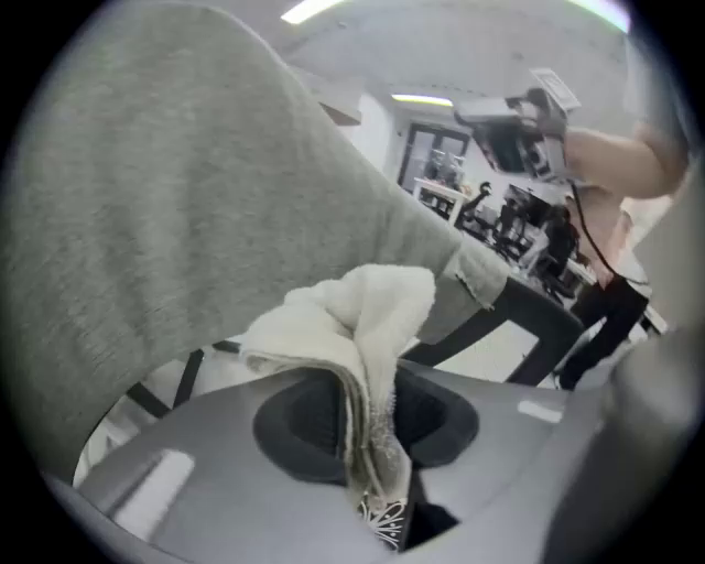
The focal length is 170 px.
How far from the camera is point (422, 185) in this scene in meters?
1.710

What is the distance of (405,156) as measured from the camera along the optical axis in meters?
4.696

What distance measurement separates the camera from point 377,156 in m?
3.784

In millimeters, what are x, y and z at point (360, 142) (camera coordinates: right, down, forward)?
(113, -3113, 3116)

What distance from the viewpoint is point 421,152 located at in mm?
4372

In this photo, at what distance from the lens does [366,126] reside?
2922 mm

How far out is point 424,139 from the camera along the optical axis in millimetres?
4076

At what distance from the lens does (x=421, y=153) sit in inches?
172.58

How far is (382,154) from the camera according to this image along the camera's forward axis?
3883mm

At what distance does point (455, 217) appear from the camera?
161.6 cm
